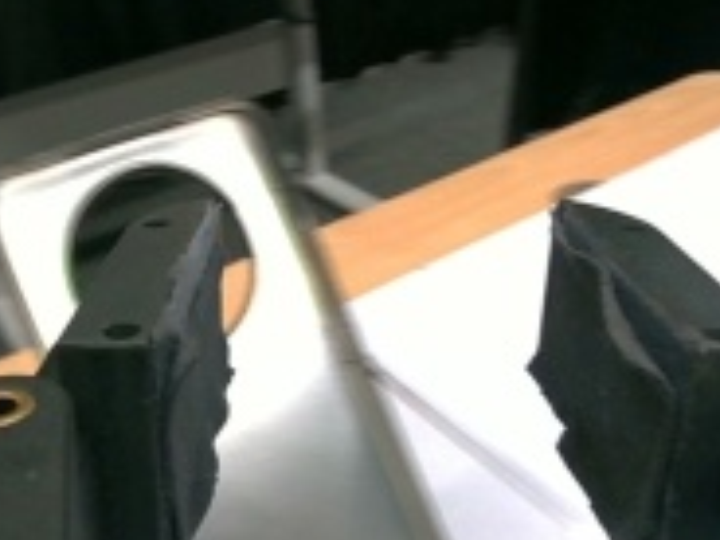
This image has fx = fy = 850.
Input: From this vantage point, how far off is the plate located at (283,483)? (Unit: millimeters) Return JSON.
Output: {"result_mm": 225}
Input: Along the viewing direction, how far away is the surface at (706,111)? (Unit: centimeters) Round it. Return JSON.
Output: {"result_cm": 62}
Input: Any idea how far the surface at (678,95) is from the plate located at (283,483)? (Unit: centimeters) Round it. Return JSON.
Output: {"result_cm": 53}
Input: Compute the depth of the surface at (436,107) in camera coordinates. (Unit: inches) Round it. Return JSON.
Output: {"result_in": 92}
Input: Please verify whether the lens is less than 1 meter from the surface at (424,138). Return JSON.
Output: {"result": false}
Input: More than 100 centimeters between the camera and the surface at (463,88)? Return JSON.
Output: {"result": true}
